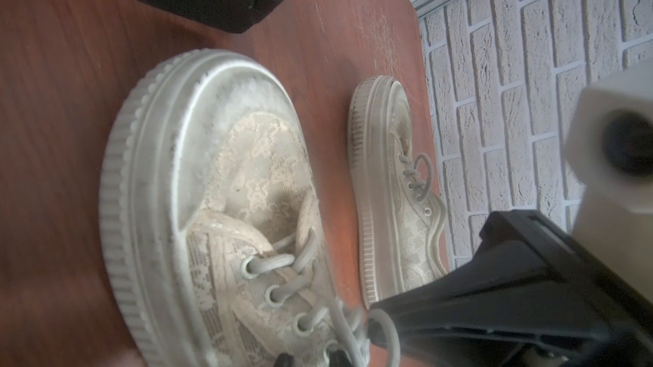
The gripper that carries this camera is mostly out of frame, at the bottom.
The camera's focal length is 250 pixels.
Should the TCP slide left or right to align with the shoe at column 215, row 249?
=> Left.
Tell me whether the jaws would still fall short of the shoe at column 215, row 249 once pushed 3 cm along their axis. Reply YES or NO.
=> NO.
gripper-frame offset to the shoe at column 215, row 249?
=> Left 3.6 cm, up 3.9 cm and forward 1.4 cm.
